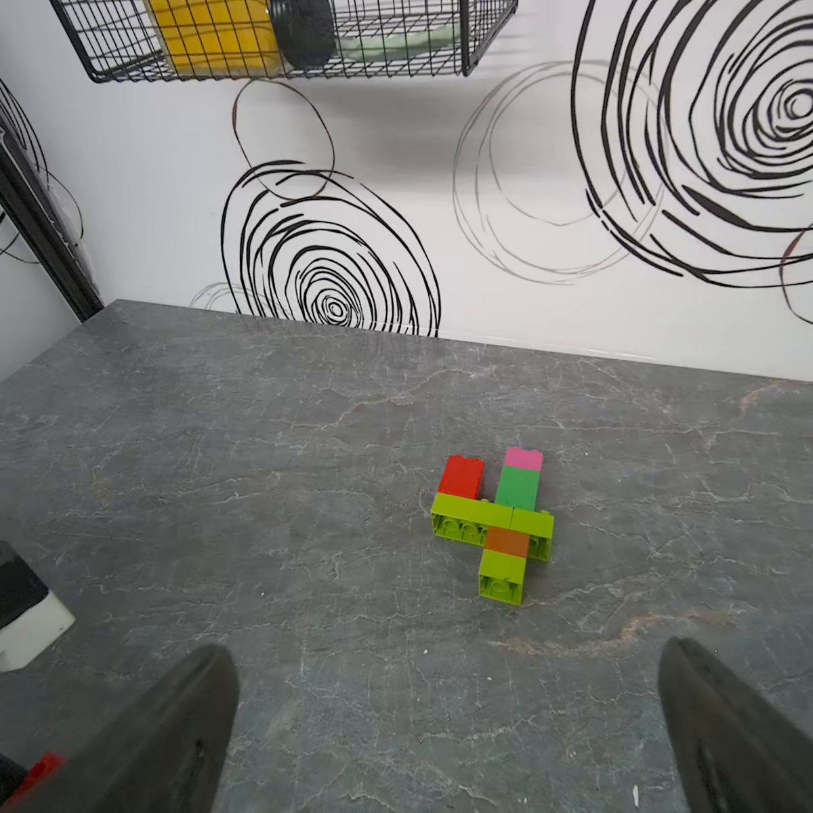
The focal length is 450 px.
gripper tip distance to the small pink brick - 30 cm.
